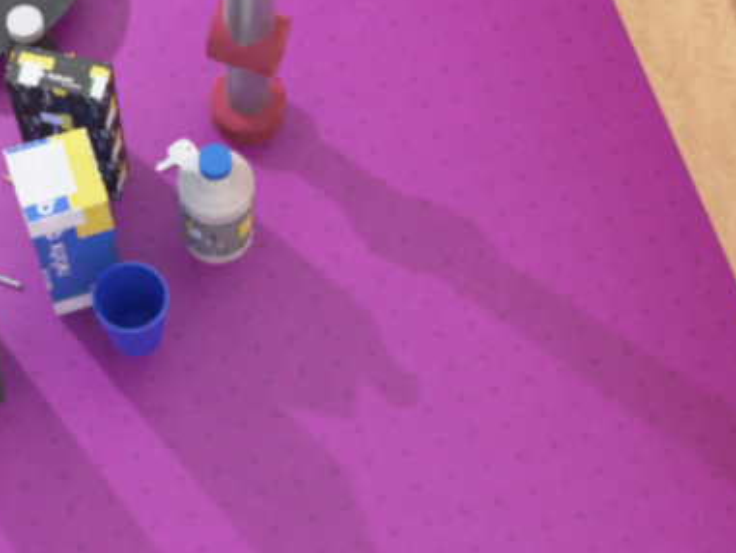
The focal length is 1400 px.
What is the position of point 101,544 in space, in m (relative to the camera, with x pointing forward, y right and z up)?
(1.228, -0.235, -0.236)

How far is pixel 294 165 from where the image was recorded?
4.553ft

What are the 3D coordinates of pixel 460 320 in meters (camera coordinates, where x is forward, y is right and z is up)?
(1.340, 0.088, -0.041)

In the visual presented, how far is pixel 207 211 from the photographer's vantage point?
1.242 meters

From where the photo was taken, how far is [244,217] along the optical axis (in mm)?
1274

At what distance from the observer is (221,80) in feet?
4.518

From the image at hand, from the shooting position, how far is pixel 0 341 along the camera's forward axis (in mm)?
1291

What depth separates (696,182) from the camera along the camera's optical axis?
1.414 m

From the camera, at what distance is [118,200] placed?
1352 mm

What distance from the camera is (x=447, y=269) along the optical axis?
4.458 feet

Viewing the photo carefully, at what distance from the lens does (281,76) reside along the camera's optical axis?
142.5 centimetres
